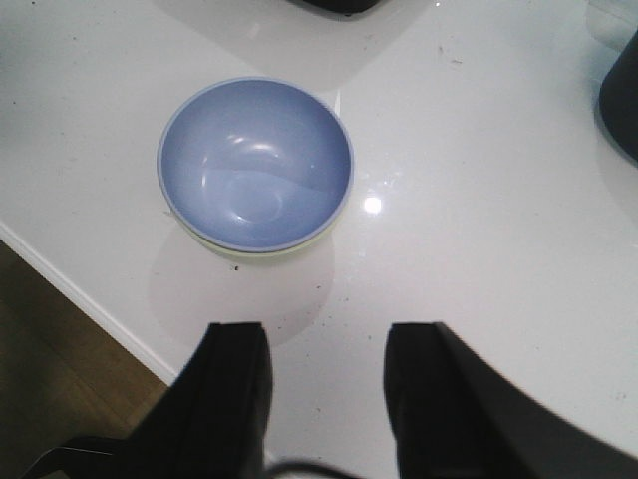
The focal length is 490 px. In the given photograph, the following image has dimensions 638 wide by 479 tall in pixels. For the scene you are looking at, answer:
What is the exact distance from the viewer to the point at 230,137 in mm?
385

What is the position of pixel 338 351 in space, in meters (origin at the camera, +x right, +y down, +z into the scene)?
(0.016, 0.088, 0.350)

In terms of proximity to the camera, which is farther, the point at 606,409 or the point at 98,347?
the point at 98,347

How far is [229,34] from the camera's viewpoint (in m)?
0.508

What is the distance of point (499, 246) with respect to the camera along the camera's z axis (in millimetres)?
396

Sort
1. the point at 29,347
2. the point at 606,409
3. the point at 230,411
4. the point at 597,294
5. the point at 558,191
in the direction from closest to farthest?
the point at 230,411, the point at 606,409, the point at 597,294, the point at 558,191, the point at 29,347

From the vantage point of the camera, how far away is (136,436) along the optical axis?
0.080 m

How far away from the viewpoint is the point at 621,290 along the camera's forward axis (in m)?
0.381

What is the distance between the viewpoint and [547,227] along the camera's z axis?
1.334 feet

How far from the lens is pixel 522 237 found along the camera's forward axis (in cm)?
40.2

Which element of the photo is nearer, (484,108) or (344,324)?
(344,324)

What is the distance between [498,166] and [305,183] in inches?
6.99

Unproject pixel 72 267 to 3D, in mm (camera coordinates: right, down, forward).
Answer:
(-185, 30, 376)

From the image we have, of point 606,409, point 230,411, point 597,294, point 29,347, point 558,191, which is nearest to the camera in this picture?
point 230,411

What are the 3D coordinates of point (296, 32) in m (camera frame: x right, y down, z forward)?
(-0.020, -0.203, 0.514)

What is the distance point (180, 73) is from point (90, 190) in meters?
0.148

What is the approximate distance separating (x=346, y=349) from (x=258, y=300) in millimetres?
74

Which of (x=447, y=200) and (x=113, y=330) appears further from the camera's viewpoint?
(x=447, y=200)

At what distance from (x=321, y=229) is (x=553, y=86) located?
12.42 inches

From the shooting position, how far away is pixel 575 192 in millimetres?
425

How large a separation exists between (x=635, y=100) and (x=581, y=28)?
0.157 meters

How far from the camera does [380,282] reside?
37.7cm

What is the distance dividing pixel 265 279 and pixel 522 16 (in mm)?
410
